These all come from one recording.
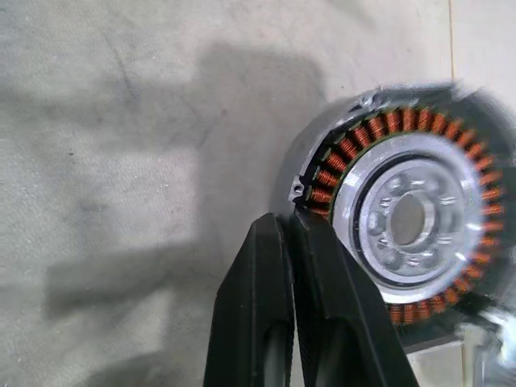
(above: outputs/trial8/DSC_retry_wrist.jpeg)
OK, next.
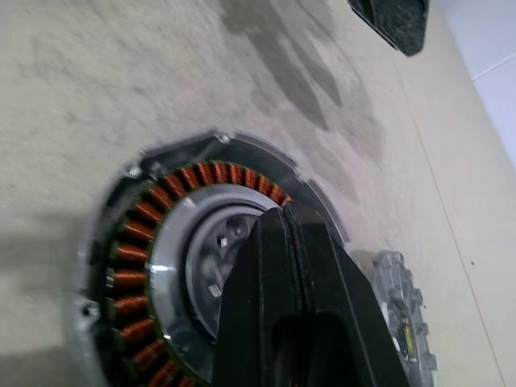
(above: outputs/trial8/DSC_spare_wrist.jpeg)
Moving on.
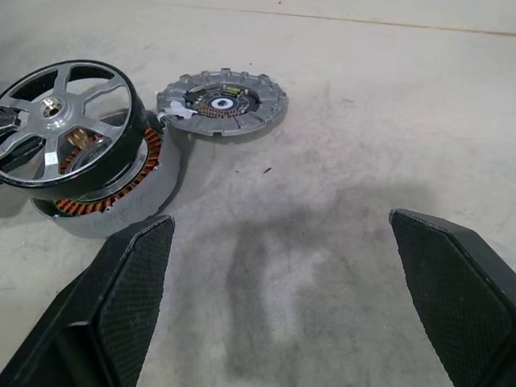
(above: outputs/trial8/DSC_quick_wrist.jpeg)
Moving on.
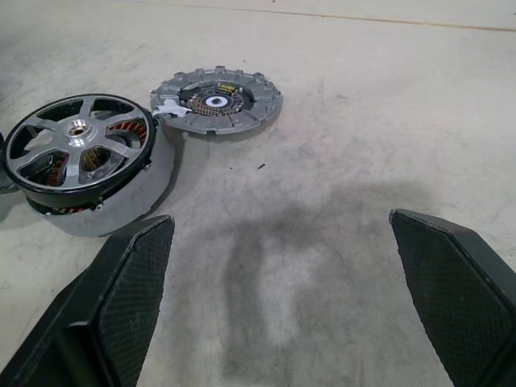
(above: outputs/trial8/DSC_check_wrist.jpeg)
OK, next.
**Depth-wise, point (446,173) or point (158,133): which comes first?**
point (446,173)

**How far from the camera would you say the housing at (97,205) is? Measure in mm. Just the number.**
165

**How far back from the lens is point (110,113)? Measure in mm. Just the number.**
203

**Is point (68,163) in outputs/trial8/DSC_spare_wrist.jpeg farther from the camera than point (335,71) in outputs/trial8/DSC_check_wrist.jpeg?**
no

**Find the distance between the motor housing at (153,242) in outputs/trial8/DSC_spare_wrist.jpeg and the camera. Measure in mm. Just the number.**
86

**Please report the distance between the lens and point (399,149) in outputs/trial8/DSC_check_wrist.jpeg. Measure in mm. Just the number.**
175

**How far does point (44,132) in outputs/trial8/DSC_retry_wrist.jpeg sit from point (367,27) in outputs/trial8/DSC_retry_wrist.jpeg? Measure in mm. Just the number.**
142

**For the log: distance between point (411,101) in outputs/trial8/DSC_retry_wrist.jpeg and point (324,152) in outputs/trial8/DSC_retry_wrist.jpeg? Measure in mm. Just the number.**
36

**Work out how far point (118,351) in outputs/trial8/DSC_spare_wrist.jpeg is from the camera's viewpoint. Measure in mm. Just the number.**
75

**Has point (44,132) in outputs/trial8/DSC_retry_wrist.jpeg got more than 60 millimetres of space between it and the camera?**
yes

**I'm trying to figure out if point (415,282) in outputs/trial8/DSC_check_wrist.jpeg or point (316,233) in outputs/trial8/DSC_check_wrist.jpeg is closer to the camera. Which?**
point (415,282) in outputs/trial8/DSC_check_wrist.jpeg

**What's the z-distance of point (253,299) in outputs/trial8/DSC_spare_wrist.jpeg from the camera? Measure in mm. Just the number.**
62

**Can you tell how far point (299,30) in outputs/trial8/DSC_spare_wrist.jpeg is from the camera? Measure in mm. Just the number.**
218

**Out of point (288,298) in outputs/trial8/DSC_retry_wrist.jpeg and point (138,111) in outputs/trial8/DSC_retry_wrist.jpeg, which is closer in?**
point (288,298) in outputs/trial8/DSC_retry_wrist.jpeg

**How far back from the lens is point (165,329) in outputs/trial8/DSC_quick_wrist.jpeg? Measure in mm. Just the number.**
146

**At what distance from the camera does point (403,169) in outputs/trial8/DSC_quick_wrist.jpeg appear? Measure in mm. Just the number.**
168

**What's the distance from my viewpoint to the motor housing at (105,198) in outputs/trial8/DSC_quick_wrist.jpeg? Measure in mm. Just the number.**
169

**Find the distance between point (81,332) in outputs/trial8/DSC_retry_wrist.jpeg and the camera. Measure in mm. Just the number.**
89

